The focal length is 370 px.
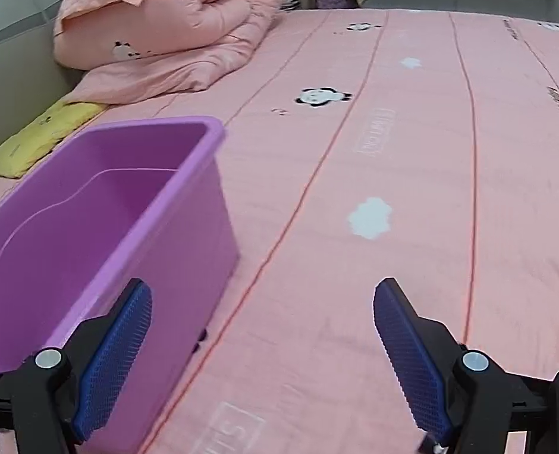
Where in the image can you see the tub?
[166, 244]

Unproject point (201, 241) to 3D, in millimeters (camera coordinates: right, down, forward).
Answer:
(-79, 15, 365)

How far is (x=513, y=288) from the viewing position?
35.2 cm

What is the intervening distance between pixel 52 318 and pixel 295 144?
491mm

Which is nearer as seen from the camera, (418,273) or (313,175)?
(418,273)

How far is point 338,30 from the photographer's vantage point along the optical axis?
1.142 m

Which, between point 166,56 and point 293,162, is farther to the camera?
point 166,56

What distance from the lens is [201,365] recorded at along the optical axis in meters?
0.365

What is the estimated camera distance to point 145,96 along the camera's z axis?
0.973m

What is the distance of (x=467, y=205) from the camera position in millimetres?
457

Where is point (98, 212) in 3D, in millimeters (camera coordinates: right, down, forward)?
(-260, -18, 481)

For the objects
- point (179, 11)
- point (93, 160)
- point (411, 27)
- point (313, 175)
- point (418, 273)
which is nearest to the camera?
point (418, 273)

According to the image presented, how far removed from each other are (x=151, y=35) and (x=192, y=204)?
0.776 metres

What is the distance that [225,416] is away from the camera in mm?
319

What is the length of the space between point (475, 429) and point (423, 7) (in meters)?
2.932

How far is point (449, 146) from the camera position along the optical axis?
56.0cm

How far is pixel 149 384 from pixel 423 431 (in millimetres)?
254

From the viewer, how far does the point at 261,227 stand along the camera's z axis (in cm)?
50.7
